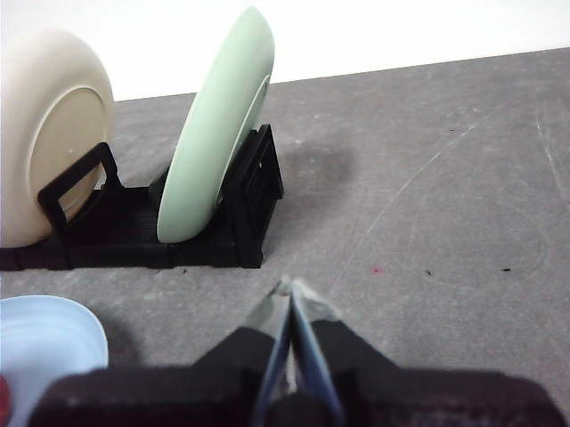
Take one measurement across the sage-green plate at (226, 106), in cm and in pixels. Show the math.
Actual size ≈ 17.4 cm
Edge pixels: (162, 241), (267, 24)
Size in pixels = √((267 - 162)² + (241 - 24)²) = 241 px
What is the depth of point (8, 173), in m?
0.290
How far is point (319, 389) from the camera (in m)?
0.084
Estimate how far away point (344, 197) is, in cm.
39.5
